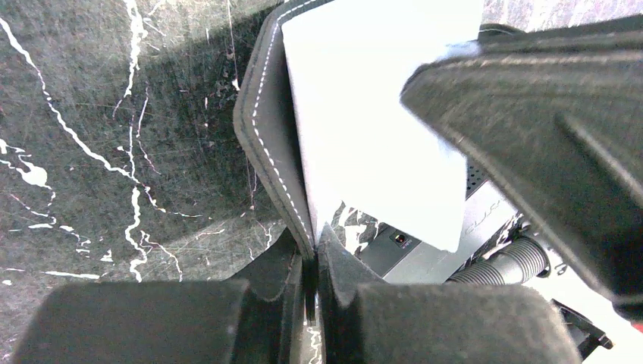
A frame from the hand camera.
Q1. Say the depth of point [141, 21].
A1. It's roughly 9.4 centimeters from the lens.

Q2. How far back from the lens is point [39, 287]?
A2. 11.9 centimeters or so.

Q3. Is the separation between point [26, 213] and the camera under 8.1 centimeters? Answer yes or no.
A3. no

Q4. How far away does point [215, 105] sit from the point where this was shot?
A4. About 11.9 centimeters.

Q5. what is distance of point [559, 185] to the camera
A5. It's roughly 7.9 centimeters from the lens.

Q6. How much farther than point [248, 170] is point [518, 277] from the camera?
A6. 23.9 centimeters, approximately.

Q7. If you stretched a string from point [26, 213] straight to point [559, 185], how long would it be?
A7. I get 15.4 centimeters.

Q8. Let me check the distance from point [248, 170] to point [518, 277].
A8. It's about 37.6 centimeters.

